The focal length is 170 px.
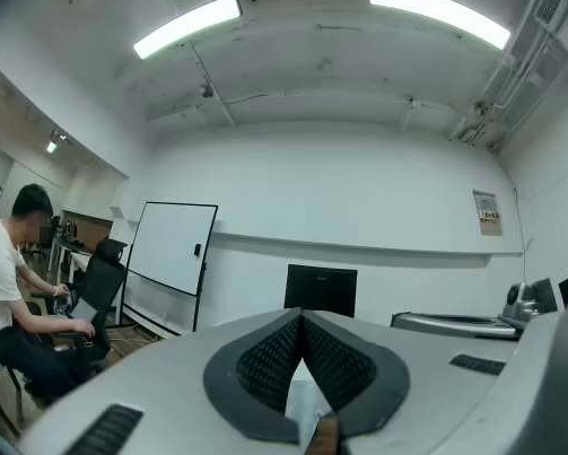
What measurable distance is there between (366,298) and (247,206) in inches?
57.73

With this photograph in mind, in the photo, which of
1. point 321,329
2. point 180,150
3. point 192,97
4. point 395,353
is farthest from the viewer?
point 180,150

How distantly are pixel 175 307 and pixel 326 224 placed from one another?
1.95 m

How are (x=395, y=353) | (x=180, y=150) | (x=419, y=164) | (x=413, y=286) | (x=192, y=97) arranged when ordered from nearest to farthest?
(x=395, y=353) → (x=413, y=286) → (x=419, y=164) → (x=192, y=97) → (x=180, y=150)

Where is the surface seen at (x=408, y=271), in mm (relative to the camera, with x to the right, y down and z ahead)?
(1174, 435, 1354)

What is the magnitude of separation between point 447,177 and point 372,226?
117.6cm

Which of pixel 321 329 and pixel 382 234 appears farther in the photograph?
pixel 382 234

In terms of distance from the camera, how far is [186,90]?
1.87m

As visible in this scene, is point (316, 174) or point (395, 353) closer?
point (395, 353)

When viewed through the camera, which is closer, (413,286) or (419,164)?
(413,286)

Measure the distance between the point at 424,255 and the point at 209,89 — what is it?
9.382 ft

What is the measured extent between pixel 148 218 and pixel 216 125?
1.58 metres

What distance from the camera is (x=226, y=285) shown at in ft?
5.62

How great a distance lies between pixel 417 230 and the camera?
1323 millimetres

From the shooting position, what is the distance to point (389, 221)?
1409mm

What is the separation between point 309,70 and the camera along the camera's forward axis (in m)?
1.46

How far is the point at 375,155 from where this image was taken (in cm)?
163.0

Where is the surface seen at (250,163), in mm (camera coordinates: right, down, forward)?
(-404, -747, 1914)

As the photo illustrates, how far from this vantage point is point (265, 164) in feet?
6.11

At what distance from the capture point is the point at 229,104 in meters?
1.87

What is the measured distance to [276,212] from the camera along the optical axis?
1660 mm

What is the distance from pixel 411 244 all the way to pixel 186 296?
2.40 meters

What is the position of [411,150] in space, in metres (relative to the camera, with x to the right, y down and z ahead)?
(1.470, -0.905, 1.557)
